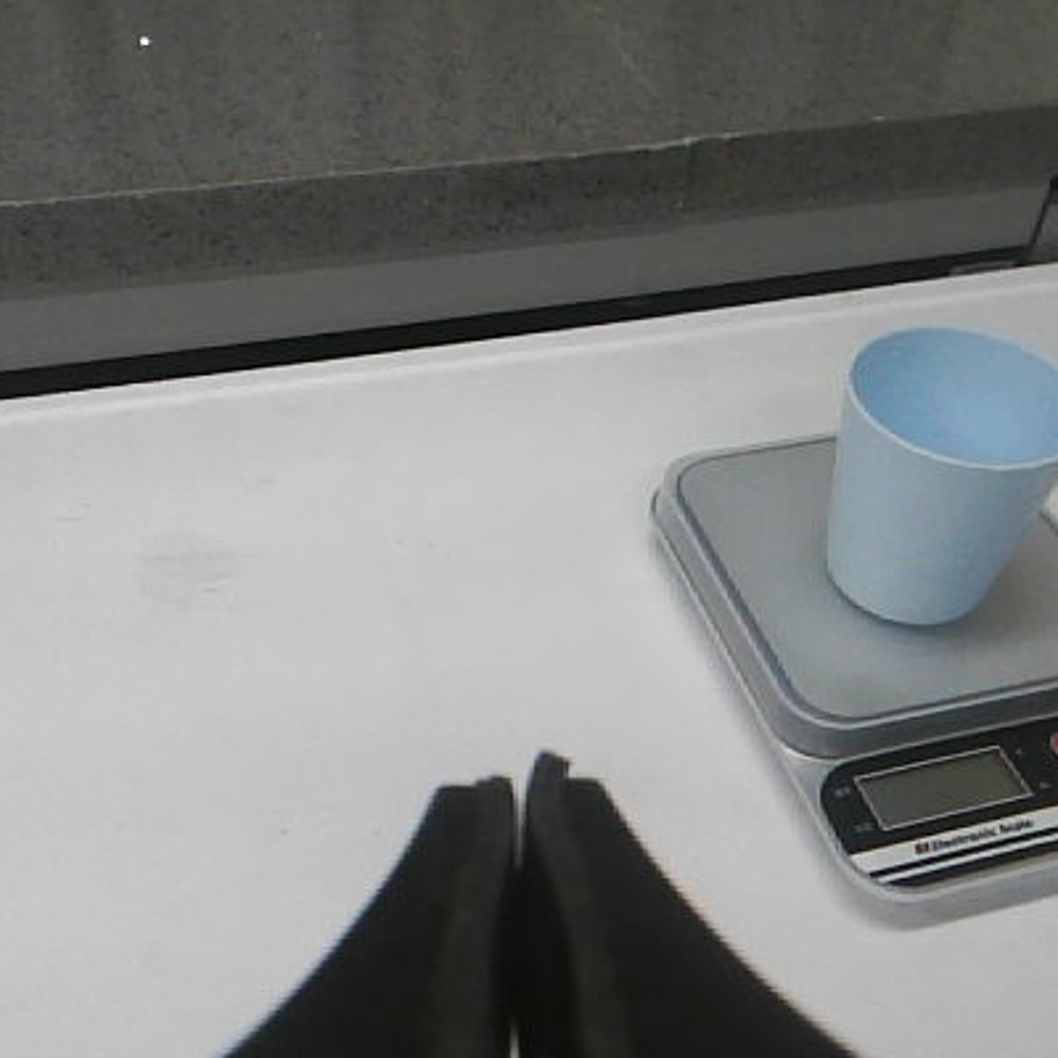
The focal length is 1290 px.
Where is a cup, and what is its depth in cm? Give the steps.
Pixel: (964, 424)
Edge pixels: (865, 606), (999, 339)
Size in pixels = √((999 − 865)² + (606 − 339)²) = 299 px
Physical size ≈ 10.0 cm
Distance = focal length × physical size ÷ size in pixels = 1290 × 10.0 ÷ 299 = 43.1 cm
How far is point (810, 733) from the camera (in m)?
0.432
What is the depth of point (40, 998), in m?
0.385
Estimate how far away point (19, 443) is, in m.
0.575
